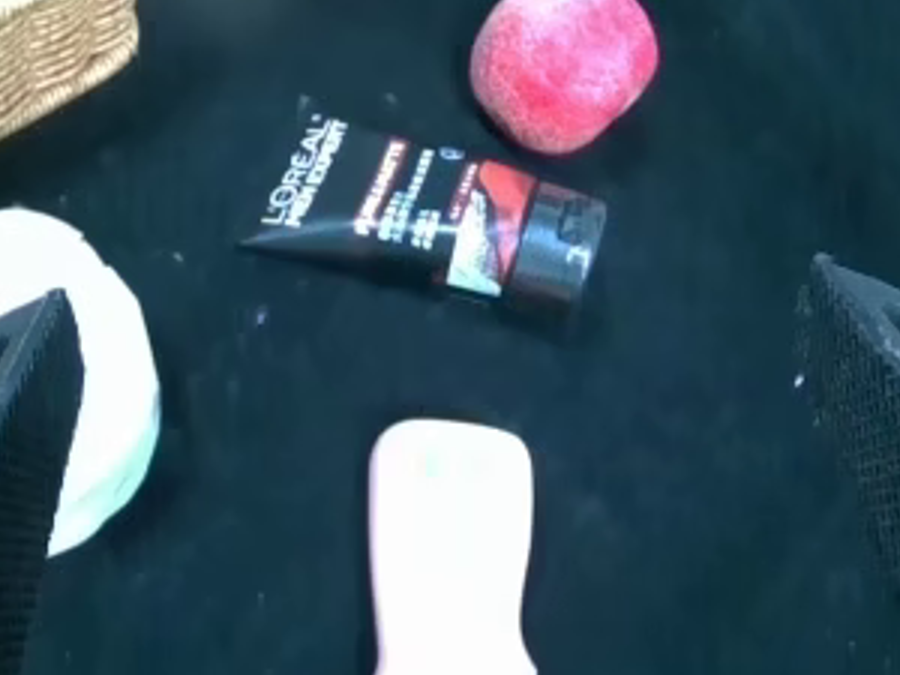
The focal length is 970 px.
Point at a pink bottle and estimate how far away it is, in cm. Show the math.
Location: (451, 589)
Edge pixels: (374, 615), (521, 613)
Size in pixels = √((521 − 374)² + (615 − 613)²) = 147 px
Actual size ≈ 4.7 cm
Distance = focal length × actual size ÷ size in pixels = 970 × 4.7 ÷ 147 = 31.0 cm
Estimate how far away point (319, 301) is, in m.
0.36
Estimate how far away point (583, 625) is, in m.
0.33
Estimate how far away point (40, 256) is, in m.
0.29
